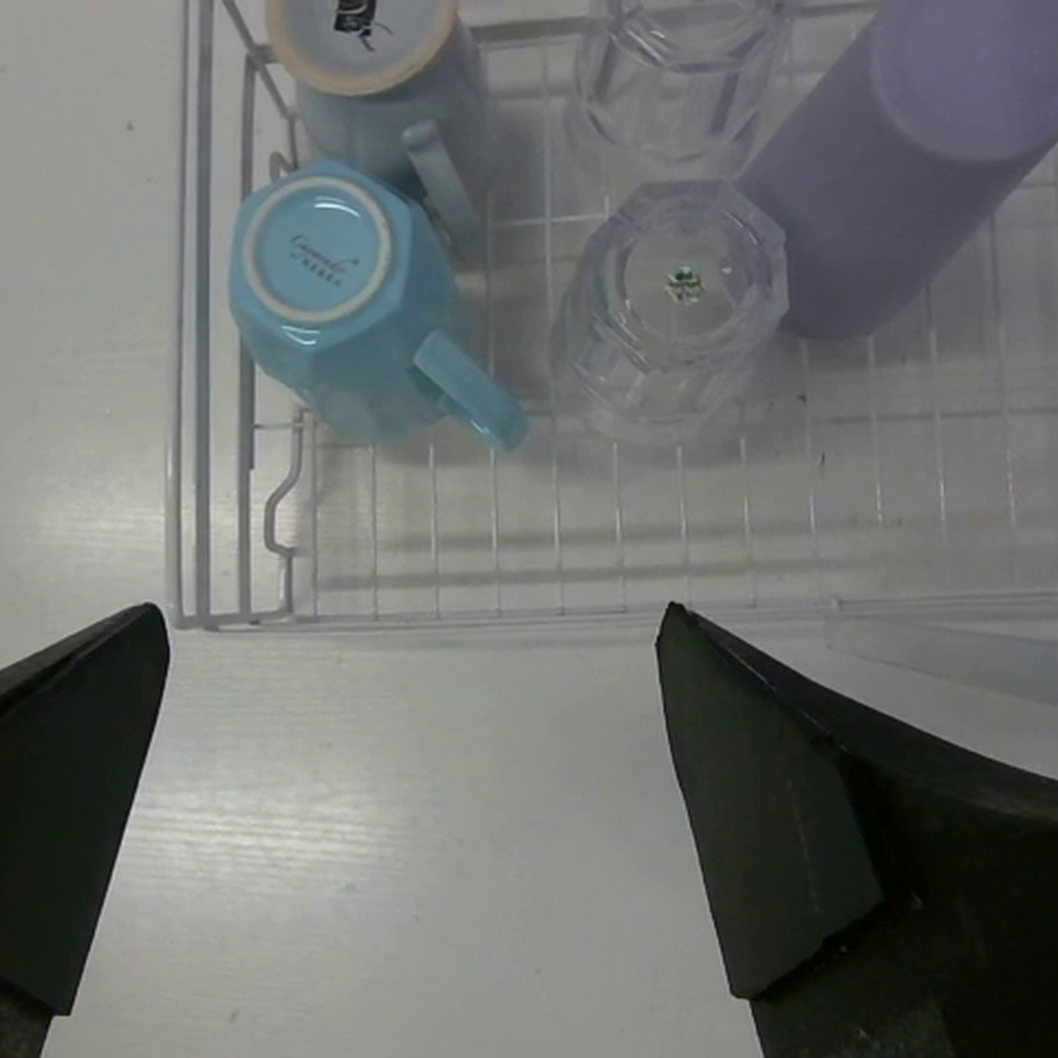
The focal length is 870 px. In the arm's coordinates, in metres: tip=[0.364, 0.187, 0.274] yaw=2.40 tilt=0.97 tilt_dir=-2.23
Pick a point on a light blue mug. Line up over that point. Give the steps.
Light blue mug: at (344, 296)
Where the gripper would land: (498, 613)
Offset right in the image ≈ -0.037 m
Offset up in the image ≈ 0.099 m
Image right, in the arm's axes = (cos(yaw), sin(yaw)) = (cos(2.40), sin(2.40)) = (-0.737, 0.675)
Image up, in the arm's axes = (-sin(yaw), cos(yaw)) = (-0.675, -0.737)
Move = offset right × image right + offset up × image up = -0.037 × (-0.737, 0.675) + 0.099 × (-0.675, -0.737) = (-0.040, -0.098) m
New position = tip + move = (0.364, 0.187) + (-0.040, -0.098) = (0.324, 0.089) m
Distance to move = √((-0.040)² + (-0.098)²) = 0.106 m
Lined up before the move (within 0.02 m)? 0.106 ≥ 0.02, so no
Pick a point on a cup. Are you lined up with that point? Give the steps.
Cup: at (389, 71)
Where the gripper would land: (498, 613)
Offset right in the image ≈ -0.026 m
Offset up in the image ≈ 0.181 m
Image right, in the arm's axes = (cos(yaw), sin(yaw)) = (cos(2.40), sin(2.40)) = (-0.737, 0.675)
Image up, in the arm's axes = (-sin(yaw), cos(yaw)) = (-0.675, -0.737)
Move = offset right × image right + offset up × image up = -0.026 × (-0.737, 0.675) + 0.181 × (-0.675, -0.737) = (-0.103, -0.151) m
New position = tip + move = (0.364, 0.187) + (-0.103, -0.151) = (0.261, 0.036) m
Distance to move = √((-0.103)² + (-0.151)²) = 0.183 m
Lined up (within 0.02 m)? 0.183 ≥ 0.02, so no
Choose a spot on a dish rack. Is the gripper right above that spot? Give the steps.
Dish rack: at (918, 468)
Where the gripper would land: (498, 613)
Offset right in the image ≈ 0.193 m
Offset up in the image ≈ 0.067 m
Image right, in the arm's axes = (cos(yaw), sin(yaw)) = (cos(2.40), sin(2.40)) = (-0.737, 0.675)
Image up, in the arm's axes = (-sin(yaw), cos(yaw)) = (-0.675, -0.737)
Move = offset right × image right + offset up × image up = 0.193 × (-0.737, 0.675) + 0.067 × (-0.675, -0.737) = (-0.187, 0.081) m
New position = tip + move = (0.364, 0.187) + (-0.187, 0.081) = (0.177, 0.268) m
Distance to move = √((-0.187)² + 0.081²) = 0.204 m
Lined up (within 0.02 m)? 0.204 ≥ 0.02, so no
